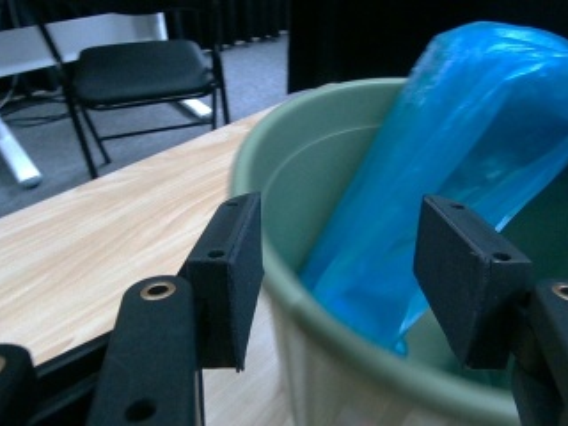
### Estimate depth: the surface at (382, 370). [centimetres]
Close to 10.9 centimetres.

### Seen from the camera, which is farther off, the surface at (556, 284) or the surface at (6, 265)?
That's the surface at (6, 265).

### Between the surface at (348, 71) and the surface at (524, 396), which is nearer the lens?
The surface at (524, 396).

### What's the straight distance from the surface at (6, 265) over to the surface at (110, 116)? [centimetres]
About 153.3 centimetres.

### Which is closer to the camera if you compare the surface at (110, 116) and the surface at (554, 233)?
the surface at (554, 233)

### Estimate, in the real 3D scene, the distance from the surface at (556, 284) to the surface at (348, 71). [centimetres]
Approximately 163.8 centimetres.

